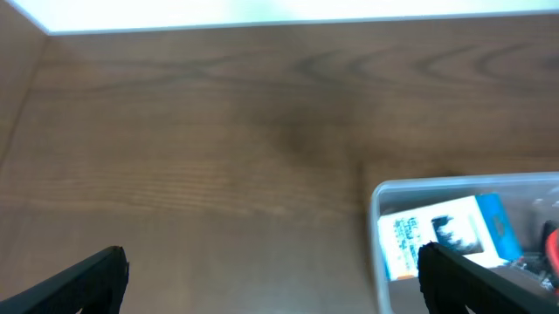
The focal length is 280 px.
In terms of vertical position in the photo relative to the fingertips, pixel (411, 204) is further up.
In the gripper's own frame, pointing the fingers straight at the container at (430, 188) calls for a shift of 16.7 centimetres right and 9.9 centimetres down.
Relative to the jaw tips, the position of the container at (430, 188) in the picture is higher.
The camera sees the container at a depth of 31.6 centimetres.
